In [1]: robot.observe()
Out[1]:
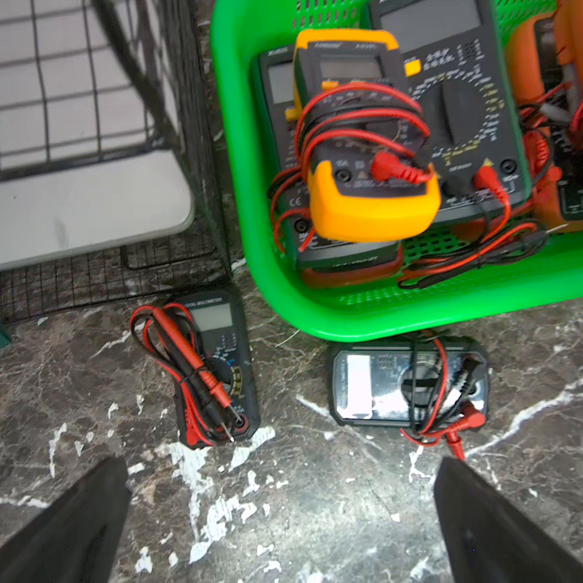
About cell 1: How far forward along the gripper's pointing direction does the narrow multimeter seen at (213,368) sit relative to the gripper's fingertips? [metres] 0.148
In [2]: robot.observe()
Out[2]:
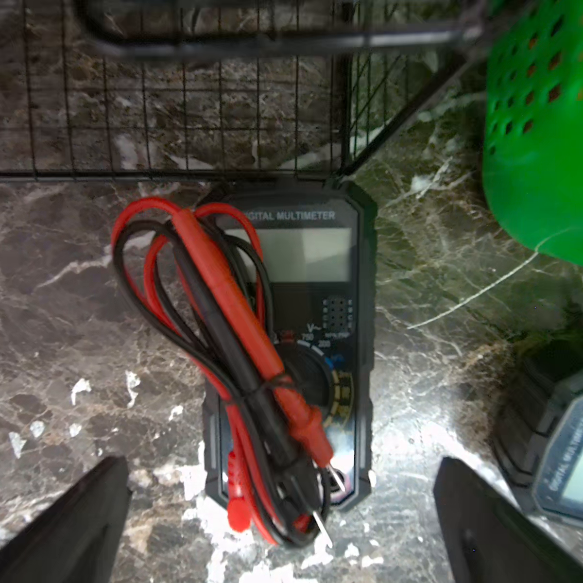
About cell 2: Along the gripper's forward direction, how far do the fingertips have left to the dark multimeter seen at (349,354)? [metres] 0.035
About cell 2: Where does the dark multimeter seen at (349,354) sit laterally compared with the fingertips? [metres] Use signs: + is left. -0.025
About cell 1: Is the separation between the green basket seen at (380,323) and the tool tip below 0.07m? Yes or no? No.
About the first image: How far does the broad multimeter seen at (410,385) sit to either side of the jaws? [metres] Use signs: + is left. -0.100
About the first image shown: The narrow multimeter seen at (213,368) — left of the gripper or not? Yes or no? Yes.
